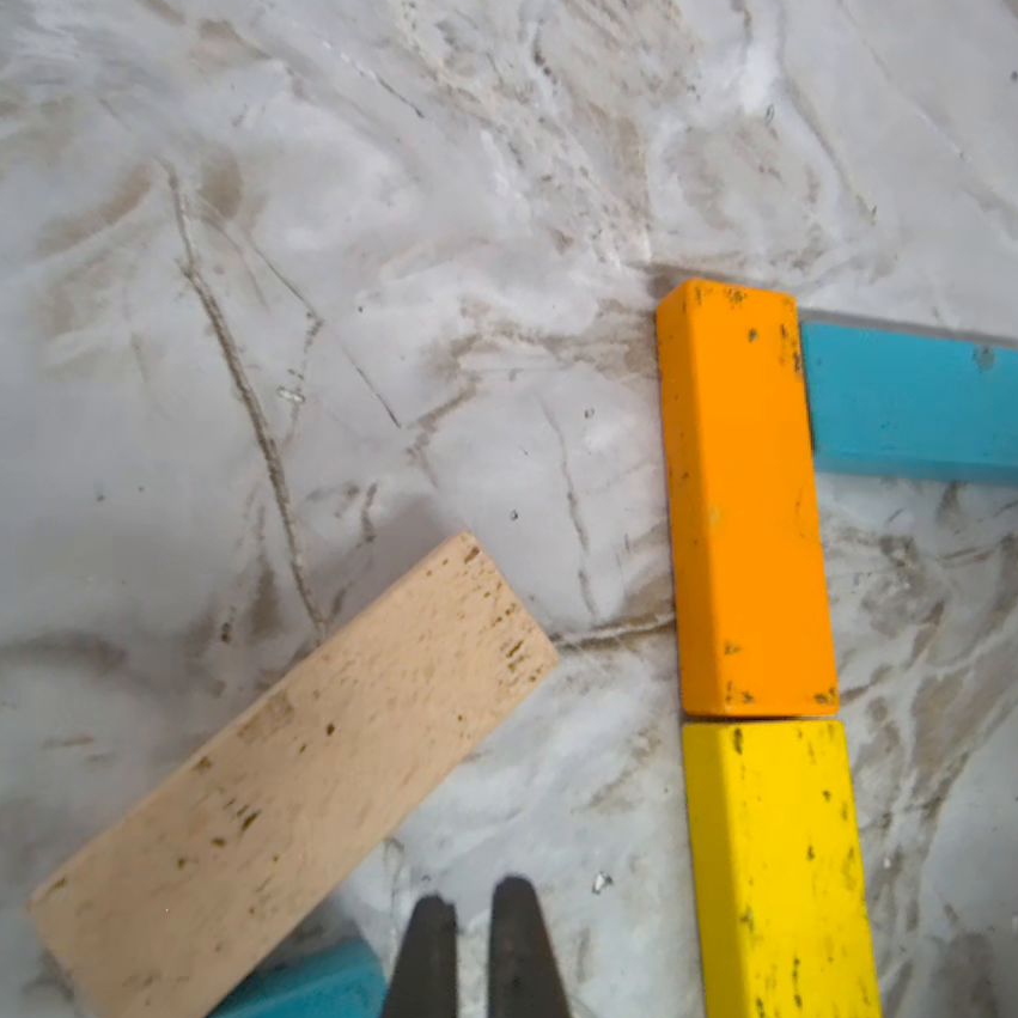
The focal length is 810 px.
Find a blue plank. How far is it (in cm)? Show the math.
Location: (924, 407)
Endpoints: (949, 480), (960, 341)
Size in the image = √((960 - 949)² + (480 - 341)²) = 139 px
Real size ≈ 3.2 cm
Distance = focal length × real size / size in the image = 810 × 3.2 / 139 = 18.6 cm
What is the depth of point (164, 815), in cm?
12.5
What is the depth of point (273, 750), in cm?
13.2
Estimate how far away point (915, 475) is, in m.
0.20
